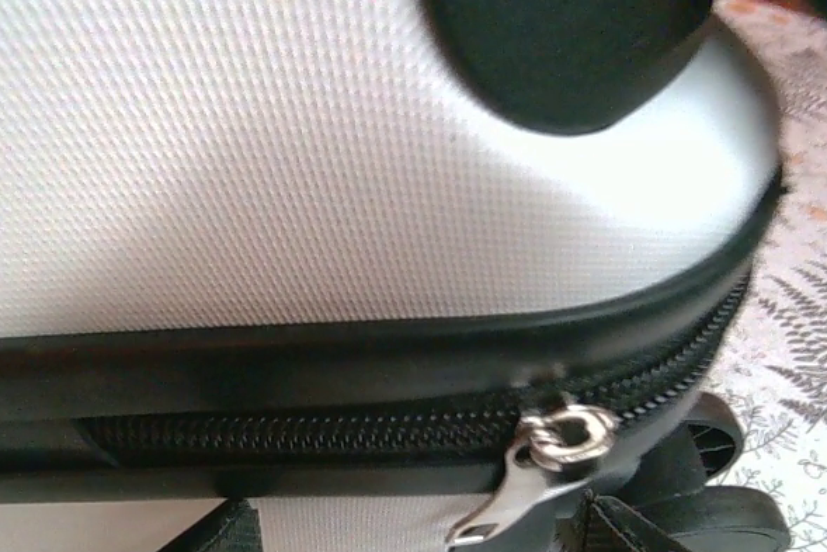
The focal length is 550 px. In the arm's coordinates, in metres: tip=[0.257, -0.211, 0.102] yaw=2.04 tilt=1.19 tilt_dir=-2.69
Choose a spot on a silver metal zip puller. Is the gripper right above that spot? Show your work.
Silver metal zip puller: at (521, 486)
Going straight down, the gripper lands at: (420, 524)
Error right in the image ≈ 0.016 m
Error up in the image ≈ 0.000 m
Image right, in the arm's axes = (cos(yaw), sin(yaw)) = (cos(2.04), sin(2.04)) = (-0.452, 0.892)
Image up, in the arm's axes = (-sin(yaw), cos(yaw)) = (-0.892, -0.452)
Move = error right × image right + error up × image up = 0.016 × (-0.452, 0.892) + 0.000 × (-0.892, -0.452) = (-0.007, 0.014) m
Goal = tip + move = (0.257, -0.211) + (-0.007, 0.014) = (0.250, -0.197) m
Distance to move = √((-0.007)² + 0.014²) = 0.016 m
Lined up (within 0.02 m)? 0.016 < 0.02, so yes
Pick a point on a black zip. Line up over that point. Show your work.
Black zip: at (311, 430)
Going straight down, the gripper lands at: (420, 524)
Error right in the image ≈ -0.015 m
Error up in the image ≈ 0.001 m
Image right, in the arm's axes = (cos(yaw), sin(yaw)) = (cos(2.04), sin(2.04)) = (-0.452, 0.892)
Image up, in the arm's axes = (-sin(yaw), cos(yaw)) = (-0.892, -0.452)
Move = error right × image right + error up × image up = -0.015 × (-0.452, 0.892) + 0.001 × (-0.892, -0.452) = (0.006, -0.014) m
Goal = tip + move = (0.257, -0.211) + (0.006, -0.014) = (0.263, -0.225) m
Distance to move = √(0.006² + (-0.014)²) = 0.015 m
Lined up before the move (within 0.02 m)? 0.015 < 0.02, so yes
